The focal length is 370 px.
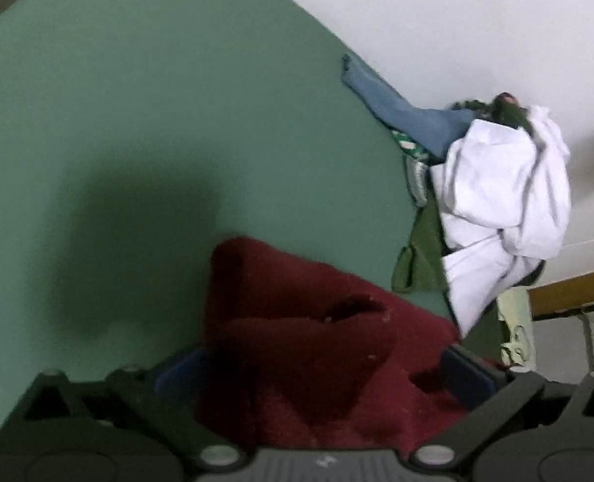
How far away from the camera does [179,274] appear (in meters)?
0.220

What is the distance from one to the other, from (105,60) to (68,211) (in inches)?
4.73

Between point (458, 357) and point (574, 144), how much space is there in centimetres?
75.0

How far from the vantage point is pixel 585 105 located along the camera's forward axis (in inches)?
19.38

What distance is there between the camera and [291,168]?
1.049 ft

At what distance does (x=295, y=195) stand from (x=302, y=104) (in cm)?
11.3

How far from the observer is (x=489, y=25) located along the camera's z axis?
41.2 centimetres

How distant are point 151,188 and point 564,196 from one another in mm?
507

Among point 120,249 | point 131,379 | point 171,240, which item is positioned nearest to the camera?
point 131,379

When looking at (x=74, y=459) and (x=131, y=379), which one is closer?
(x=74, y=459)

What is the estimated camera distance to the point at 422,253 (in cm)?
41.4

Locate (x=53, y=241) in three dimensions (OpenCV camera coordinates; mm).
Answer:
(-135, -1, 170)

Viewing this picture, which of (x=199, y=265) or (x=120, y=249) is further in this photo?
(x=199, y=265)

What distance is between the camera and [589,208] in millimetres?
784

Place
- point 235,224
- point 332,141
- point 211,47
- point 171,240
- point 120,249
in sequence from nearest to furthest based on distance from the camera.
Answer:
point 120,249 → point 171,240 → point 235,224 → point 211,47 → point 332,141

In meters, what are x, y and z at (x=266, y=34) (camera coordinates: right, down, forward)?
(-0.037, -0.226, 0.355)

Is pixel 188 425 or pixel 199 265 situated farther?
pixel 199 265

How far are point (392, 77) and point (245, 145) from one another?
0.361 meters

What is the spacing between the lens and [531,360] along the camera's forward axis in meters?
1.170

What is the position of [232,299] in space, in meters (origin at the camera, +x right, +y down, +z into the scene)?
(-0.037, 0.033, 0.207)

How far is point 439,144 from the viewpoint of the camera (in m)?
0.470

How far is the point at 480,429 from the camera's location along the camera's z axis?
62 millimetres

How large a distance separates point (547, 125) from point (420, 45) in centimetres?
24.8
